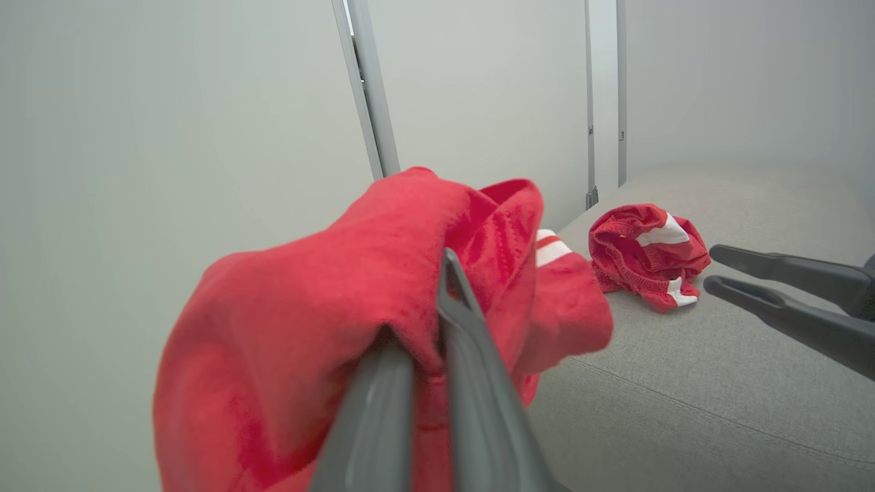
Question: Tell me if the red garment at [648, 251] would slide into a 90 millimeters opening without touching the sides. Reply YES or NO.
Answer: NO.

